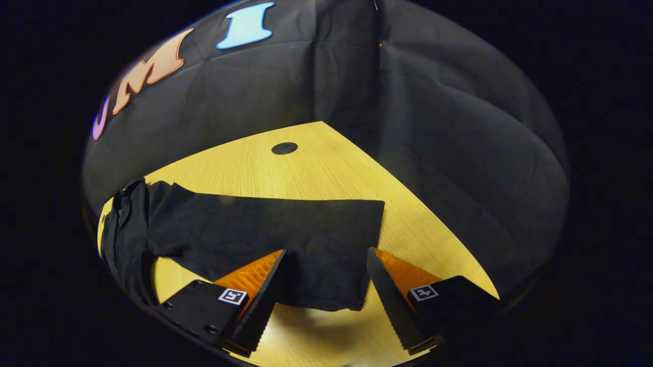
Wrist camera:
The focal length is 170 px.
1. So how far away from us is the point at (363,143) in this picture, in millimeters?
about 661 mm
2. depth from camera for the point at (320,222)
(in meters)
about 0.181 m
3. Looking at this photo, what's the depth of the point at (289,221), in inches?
about 7.2 in
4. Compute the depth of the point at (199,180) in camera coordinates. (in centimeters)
about 24.5 cm
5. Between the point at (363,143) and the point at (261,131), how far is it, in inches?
about 16.6 in
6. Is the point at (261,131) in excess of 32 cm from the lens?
yes
